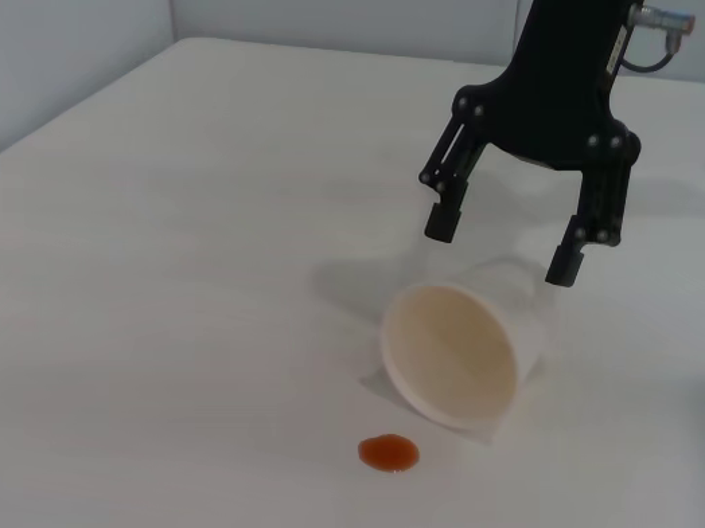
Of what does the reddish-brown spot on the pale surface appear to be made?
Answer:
A glossy liquid or sauce
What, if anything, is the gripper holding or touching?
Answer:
Nothing
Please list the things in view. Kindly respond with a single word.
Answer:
Cup
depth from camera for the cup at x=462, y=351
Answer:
41.1 centimetres
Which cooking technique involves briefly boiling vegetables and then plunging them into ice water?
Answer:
Blanching
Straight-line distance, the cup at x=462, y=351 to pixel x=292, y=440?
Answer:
9.6 centimetres
